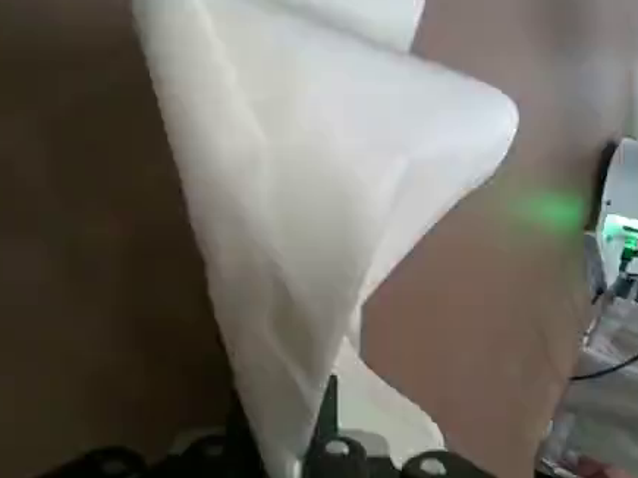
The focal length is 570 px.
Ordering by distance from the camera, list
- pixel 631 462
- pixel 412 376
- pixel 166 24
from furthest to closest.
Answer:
1. pixel 631 462
2. pixel 412 376
3. pixel 166 24

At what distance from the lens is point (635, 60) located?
77.0cm

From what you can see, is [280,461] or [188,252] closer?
[280,461]

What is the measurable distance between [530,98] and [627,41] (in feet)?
1.027

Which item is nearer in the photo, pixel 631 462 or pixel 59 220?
pixel 59 220

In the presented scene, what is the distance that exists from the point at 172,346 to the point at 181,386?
0.071 ft

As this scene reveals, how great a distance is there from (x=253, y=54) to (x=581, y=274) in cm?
73.5

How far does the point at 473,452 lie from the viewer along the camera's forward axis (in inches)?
22.56

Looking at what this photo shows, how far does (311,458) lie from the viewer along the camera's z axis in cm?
11.1

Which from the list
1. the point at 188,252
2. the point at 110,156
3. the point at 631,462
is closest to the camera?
the point at 110,156

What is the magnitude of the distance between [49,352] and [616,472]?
1162 mm

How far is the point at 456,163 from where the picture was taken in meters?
0.146

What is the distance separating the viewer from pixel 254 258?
0.118 meters

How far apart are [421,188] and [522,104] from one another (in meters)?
0.416

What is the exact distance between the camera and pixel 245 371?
0.120 m

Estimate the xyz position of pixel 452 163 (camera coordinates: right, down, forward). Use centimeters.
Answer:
(3.4, -1.9, 14.4)

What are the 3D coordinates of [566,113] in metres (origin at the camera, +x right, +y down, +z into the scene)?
(0.264, -0.134, 0.597)

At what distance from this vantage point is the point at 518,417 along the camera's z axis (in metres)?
0.662

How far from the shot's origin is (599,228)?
0.732m

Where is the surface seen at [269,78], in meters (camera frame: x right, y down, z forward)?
(-0.010, -0.034, 0.118)

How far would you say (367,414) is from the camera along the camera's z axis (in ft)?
0.644

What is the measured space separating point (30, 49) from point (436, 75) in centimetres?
14.0

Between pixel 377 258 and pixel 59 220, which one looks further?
pixel 59 220
